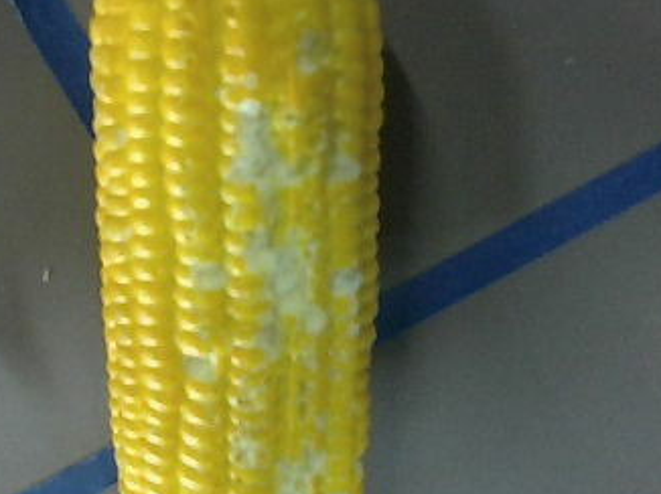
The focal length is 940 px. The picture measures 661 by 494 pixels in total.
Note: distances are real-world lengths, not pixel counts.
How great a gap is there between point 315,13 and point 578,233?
9.1 cm

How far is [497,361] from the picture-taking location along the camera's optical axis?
217 mm

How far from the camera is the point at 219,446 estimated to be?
163mm

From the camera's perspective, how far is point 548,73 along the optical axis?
0.663 ft

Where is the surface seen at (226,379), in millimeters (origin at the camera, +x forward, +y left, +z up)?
(159, 18, -22)

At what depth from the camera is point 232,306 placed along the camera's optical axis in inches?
6.15

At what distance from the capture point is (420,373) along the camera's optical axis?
215 millimetres

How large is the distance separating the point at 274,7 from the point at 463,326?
9.5 centimetres

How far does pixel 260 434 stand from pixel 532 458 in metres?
0.087

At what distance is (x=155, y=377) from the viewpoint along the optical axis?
163mm

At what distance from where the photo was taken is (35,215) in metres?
0.193

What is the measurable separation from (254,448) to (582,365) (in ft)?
0.298

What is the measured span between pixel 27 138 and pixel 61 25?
25 millimetres

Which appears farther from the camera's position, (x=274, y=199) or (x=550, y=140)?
(x=550, y=140)

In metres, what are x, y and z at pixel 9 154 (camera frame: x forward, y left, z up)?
(0.189, 0.067, 0.019)

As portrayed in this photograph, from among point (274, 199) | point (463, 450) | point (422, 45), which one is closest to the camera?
point (274, 199)

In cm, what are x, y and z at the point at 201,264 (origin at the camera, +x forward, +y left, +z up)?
(15.5, 2.1, -0.3)

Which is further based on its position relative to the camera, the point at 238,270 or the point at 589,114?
the point at 589,114

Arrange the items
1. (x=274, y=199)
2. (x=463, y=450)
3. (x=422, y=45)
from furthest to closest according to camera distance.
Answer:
1. (x=463, y=450)
2. (x=422, y=45)
3. (x=274, y=199)

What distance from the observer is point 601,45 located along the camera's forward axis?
202mm

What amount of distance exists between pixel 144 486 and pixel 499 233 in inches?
3.65

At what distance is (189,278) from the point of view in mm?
156
